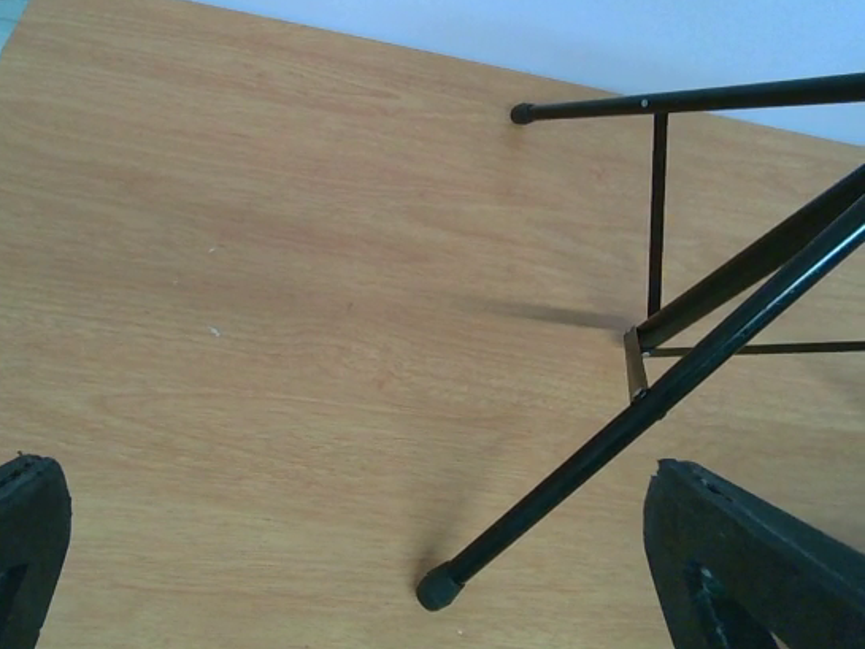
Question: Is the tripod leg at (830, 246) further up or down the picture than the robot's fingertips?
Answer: up

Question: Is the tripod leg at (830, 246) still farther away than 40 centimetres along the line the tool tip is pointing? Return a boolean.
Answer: false

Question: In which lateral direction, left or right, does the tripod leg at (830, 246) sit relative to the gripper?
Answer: right

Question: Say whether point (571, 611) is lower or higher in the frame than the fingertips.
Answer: lower

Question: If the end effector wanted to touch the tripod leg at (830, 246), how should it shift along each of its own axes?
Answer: right by 19.0 centimetres, then down by 2.7 centimetres, then forward by 16.0 centimetres

